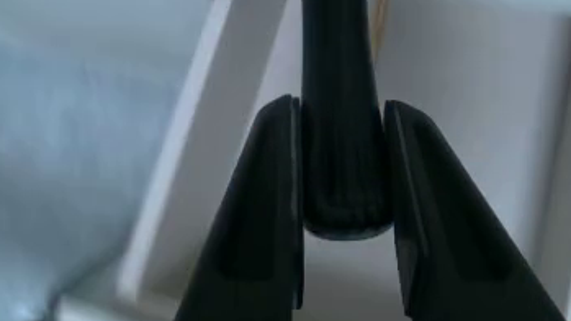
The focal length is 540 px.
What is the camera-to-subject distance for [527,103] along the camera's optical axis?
1.680 ft

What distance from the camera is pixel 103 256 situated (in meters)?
1.024

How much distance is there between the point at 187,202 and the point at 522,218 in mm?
315

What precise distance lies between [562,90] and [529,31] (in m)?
0.067

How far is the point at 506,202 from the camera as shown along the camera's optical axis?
50.8cm

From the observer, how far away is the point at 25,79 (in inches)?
44.34

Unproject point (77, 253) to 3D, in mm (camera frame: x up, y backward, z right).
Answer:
(-174, -1036, -393)

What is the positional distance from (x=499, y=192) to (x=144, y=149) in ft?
2.338

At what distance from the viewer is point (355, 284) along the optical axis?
1.692 feet

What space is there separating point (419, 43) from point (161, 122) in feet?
2.050

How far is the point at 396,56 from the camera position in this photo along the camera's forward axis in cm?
55.1

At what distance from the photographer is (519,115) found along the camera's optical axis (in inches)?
20.17

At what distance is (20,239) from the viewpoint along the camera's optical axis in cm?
107.1

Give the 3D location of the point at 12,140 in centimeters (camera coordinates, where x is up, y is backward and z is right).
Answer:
(4.3, -111.1, -56.0)

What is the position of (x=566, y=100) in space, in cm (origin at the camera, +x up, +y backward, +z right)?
(5.7, -49.8, 27.0)

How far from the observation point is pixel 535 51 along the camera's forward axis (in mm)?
516
